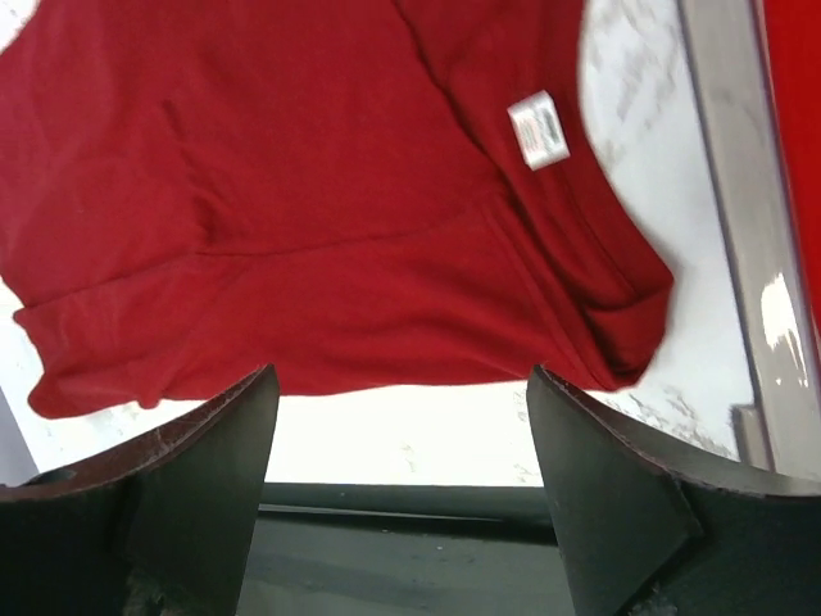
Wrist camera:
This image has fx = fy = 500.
To push the small white care label at x=534, y=116 toward the gripper, which side of it should your hand go on, right or left, as seen from the camera?
right

If you faced the camera, which of your ears, left or right, would be nearer to the cloth at x=246, y=185?
right

When laying out callouts, which side of the small white care label at x=534, y=116, right or left, is farther from the gripper?
right

